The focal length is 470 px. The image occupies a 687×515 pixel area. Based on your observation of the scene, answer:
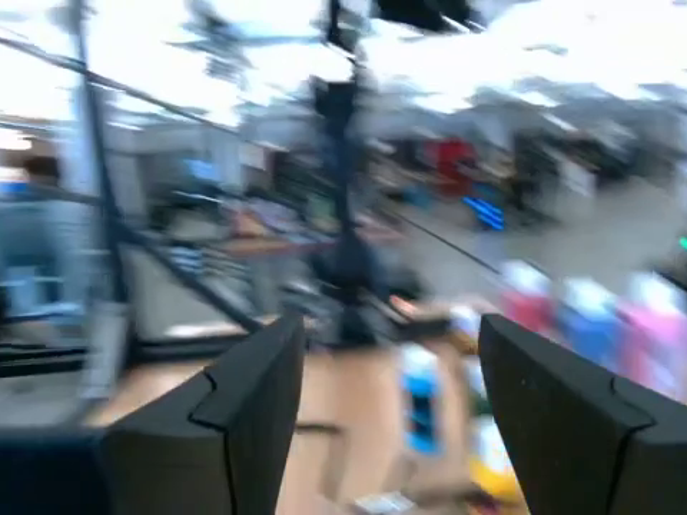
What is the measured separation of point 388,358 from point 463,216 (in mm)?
4094

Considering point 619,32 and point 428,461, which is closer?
point 428,461

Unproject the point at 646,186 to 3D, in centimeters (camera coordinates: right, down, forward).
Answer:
(270.3, -63.2, 406.2)

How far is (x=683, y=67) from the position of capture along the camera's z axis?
3.57 m

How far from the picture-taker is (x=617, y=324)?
0.40 m

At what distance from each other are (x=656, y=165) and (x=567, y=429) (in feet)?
16.03

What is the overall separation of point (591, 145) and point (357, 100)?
4.38 meters

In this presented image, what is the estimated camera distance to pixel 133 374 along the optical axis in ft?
2.40

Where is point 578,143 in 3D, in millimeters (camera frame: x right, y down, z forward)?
(2223, -1074, 4315)

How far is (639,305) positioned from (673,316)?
0.089ft

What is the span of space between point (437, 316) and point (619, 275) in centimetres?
345.3

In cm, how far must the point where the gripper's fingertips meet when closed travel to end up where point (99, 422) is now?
60.6

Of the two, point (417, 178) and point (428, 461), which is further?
point (417, 178)

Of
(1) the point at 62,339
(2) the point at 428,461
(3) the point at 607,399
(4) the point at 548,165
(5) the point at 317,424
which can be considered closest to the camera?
(3) the point at 607,399

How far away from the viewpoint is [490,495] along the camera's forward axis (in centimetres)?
31.6

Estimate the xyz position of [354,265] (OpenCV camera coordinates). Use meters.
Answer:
(0.017, 0.012, 0.729)

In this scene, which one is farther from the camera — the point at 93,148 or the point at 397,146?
the point at 397,146

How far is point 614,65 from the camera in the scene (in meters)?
3.69

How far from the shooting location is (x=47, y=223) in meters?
0.79

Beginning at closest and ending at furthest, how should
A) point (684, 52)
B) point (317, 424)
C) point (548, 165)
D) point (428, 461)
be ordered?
1. point (428, 461)
2. point (317, 424)
3. point (684, 52)
4. point (548, 165)

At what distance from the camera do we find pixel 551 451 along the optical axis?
0.07 m

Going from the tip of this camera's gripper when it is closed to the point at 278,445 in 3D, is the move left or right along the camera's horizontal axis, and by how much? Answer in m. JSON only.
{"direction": "left", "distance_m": 0.025}

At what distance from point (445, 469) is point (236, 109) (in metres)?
3.32

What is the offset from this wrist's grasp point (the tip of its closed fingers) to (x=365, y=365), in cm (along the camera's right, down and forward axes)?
(2.0, 14.1, 57.6)

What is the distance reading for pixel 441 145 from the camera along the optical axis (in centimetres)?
448.1

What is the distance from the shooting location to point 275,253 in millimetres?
1976

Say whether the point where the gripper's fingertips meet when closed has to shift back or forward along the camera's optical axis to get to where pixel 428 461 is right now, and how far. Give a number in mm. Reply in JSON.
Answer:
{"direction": "forward", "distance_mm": 345}
